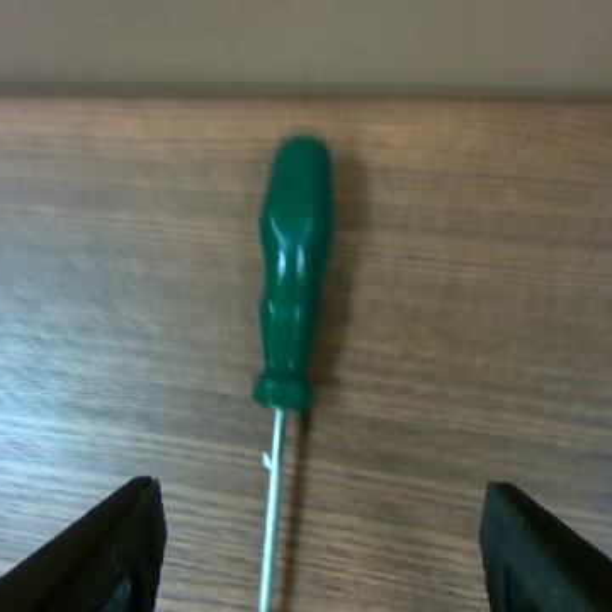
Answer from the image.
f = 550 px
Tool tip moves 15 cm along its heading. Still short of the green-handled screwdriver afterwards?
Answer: no
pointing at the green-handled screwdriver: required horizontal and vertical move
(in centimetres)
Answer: Translate 0.7 cm left and 3.2 cm up.
